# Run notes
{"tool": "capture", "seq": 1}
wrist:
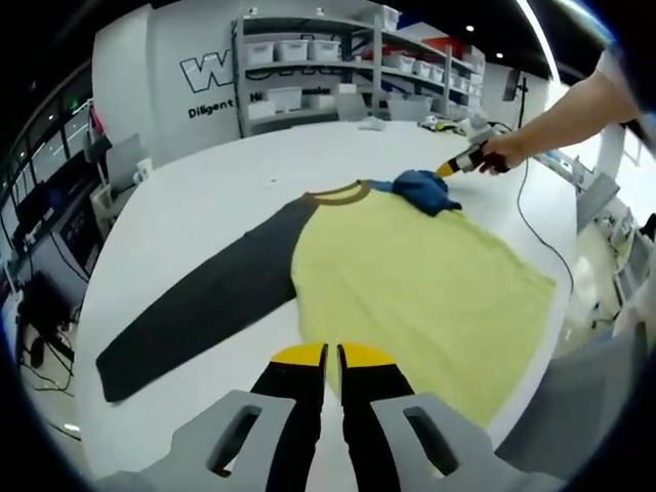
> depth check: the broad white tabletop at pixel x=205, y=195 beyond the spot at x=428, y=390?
Yes.
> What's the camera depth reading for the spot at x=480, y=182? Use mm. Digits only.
501
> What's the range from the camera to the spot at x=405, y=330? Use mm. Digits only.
205
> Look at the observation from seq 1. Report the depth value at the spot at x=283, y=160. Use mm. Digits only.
577
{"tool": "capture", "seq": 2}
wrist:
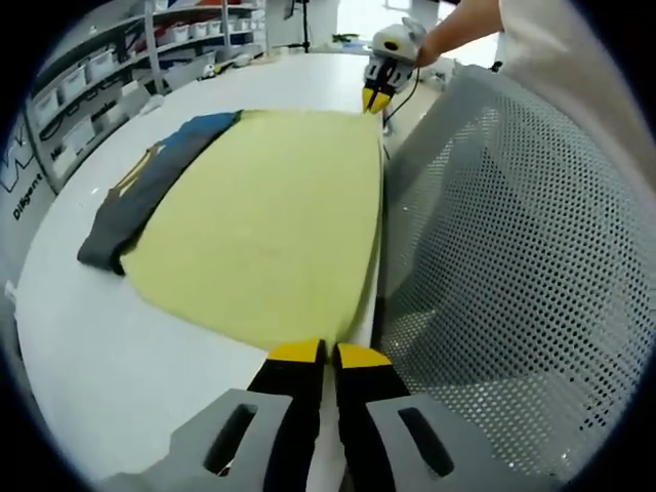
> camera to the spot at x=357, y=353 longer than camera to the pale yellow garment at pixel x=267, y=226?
No.
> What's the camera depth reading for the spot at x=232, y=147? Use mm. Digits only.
269
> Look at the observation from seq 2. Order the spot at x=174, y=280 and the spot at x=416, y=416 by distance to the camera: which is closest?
spot at x=416, y=416
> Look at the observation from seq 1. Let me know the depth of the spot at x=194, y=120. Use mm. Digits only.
1768
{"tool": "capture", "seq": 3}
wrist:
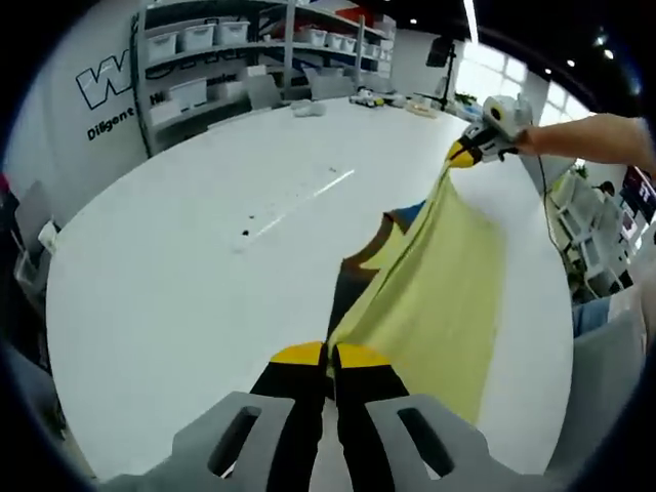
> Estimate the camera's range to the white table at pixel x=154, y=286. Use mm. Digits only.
213
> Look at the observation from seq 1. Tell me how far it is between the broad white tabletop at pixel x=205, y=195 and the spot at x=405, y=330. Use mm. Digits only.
487
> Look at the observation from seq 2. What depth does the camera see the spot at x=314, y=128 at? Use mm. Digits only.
297
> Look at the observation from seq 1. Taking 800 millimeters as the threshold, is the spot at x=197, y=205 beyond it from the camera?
No.
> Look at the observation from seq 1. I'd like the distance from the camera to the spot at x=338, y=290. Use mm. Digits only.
243
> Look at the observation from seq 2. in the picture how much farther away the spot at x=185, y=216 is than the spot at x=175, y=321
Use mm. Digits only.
60
